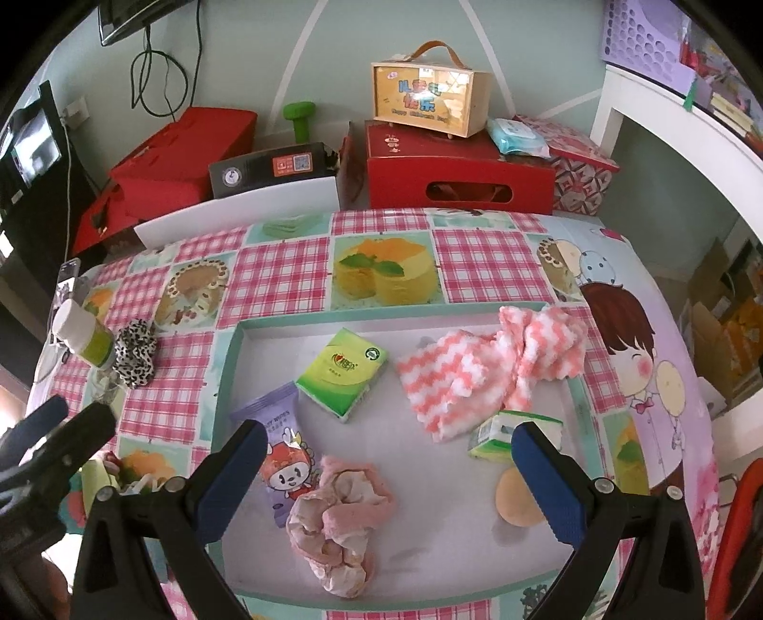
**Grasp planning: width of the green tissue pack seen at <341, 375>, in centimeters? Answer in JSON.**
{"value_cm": 6.3}

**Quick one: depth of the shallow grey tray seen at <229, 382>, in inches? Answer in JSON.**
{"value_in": 8.7}

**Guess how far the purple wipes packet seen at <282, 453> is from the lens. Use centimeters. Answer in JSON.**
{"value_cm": 19.1}

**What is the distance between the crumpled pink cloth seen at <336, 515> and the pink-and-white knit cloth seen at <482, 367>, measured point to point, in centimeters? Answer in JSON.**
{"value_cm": 14.0}

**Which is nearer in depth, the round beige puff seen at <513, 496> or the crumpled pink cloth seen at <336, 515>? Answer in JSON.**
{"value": "crumpled pink cloth"}

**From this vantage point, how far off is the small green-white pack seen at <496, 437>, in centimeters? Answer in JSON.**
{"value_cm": 15.0}

